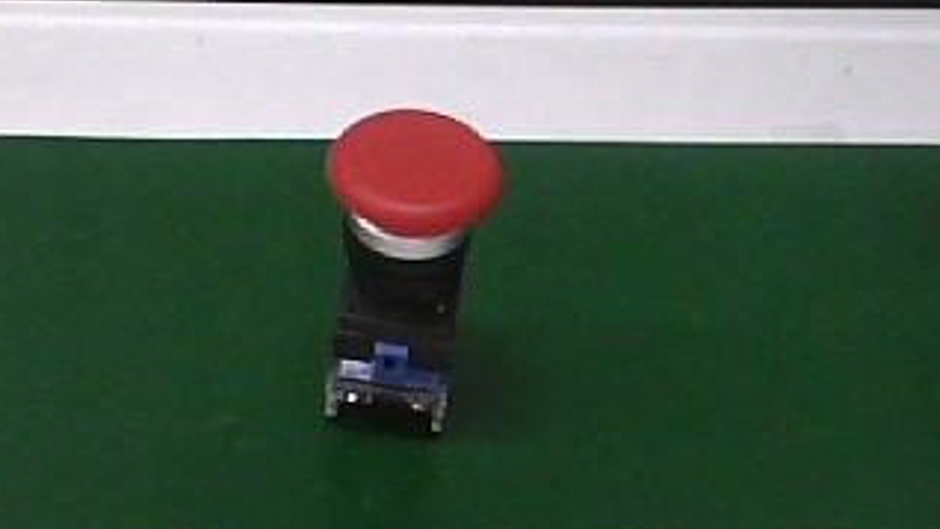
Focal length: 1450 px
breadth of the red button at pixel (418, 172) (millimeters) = 37
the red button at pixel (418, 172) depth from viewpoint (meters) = 0.309
